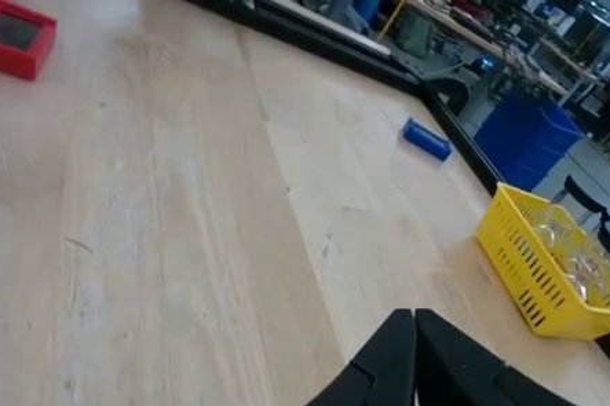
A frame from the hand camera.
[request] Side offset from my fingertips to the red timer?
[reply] Left 23.1 centimetres.
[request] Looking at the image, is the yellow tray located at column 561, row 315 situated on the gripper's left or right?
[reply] Right.
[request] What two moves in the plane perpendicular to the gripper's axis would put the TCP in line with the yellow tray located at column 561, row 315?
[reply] Right 14.4 centimetres; down 12.4 centimetres.
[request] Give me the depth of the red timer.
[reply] 26.9 centimetres.
